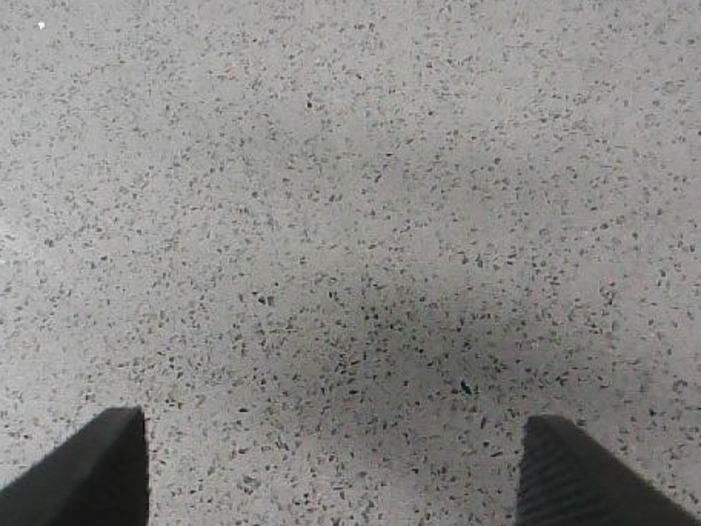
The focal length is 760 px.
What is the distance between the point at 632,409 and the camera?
0.258 meters

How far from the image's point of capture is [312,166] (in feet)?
1.048

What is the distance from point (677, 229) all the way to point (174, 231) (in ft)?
0.645

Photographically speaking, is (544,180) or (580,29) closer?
(544,180)

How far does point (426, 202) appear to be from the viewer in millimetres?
305

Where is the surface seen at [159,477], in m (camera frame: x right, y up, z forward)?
(-0.069, -0.077, 0.270)

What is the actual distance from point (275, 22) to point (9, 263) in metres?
0.161

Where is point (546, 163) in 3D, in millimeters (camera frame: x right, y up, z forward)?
(78, 39, 305)

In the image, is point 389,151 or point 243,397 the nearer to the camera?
point 243,397

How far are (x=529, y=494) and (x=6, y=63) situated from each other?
34.6 centimetres

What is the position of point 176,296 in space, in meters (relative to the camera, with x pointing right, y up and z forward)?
(-0.070, -0.013, 0.302)

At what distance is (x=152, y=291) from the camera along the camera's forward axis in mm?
304

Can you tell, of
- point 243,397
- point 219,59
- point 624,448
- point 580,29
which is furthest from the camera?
point 219,59

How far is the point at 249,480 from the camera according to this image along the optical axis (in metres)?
0.265

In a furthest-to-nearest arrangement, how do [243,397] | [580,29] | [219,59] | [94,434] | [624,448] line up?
[219,59], [580,29], [243,397], [624,448], [94,434]

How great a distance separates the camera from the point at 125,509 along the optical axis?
10.0cm

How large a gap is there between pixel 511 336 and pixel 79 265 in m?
0.177

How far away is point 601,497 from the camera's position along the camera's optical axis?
9.0cm

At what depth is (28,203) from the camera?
1.085 feet

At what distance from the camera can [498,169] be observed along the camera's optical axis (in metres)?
0.307

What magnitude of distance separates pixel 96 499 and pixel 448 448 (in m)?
0.187

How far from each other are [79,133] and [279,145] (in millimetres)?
94
